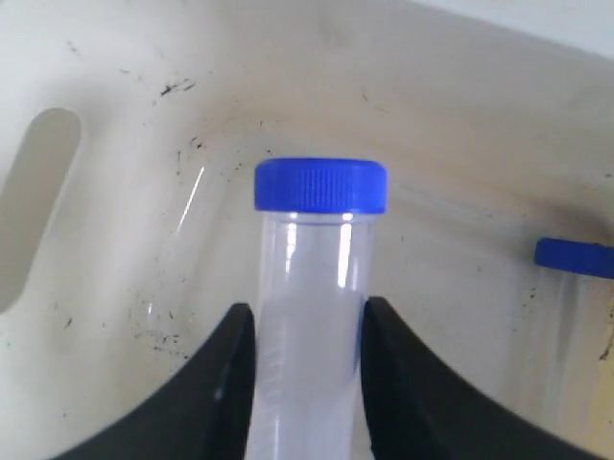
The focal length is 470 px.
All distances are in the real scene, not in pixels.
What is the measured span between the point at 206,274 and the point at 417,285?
10.8 cm

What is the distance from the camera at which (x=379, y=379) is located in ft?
0.270

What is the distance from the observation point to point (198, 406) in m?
0.072

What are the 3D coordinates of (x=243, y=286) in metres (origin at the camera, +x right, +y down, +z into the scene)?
(-0.032, 0.040, 0.244)

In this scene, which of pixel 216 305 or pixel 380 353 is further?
pixel 216 305

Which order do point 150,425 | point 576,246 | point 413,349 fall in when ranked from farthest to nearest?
1. point 576,246
2. point 413,349
3. point 150,425

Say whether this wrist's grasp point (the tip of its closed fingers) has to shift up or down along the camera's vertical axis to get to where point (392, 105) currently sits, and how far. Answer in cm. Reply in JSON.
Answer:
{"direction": "up", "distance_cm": 8.3}

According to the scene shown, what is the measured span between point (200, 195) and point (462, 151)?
0.136 meters

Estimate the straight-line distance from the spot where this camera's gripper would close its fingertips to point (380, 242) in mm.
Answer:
124

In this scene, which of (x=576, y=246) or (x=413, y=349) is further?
(x=576, y=246)

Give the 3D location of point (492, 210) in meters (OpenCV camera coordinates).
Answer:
(0.090, 0.001, 0.228)

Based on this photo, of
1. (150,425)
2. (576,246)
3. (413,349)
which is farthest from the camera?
(576,246)

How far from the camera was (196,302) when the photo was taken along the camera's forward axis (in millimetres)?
247

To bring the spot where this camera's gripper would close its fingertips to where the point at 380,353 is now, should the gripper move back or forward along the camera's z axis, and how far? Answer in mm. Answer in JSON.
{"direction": "back", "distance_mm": 25}

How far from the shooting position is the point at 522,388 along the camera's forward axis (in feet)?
0.718

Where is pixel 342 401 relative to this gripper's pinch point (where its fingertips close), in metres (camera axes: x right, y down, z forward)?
(0.010, 0.017, 0.002)

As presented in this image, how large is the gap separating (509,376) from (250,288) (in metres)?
0.130

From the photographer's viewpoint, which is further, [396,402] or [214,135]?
[214,135]

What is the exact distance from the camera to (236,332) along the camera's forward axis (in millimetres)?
98

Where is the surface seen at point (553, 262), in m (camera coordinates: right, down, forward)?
(0.110, 0.024, 0.212)

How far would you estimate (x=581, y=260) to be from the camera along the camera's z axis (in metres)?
0.205

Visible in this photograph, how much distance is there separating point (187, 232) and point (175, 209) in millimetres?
14

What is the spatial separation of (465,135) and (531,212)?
0.048m

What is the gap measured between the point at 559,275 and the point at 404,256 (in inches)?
2.76

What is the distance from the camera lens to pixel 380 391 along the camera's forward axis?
0.265ft

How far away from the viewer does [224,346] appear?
92mm

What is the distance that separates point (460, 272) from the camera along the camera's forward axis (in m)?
0.228
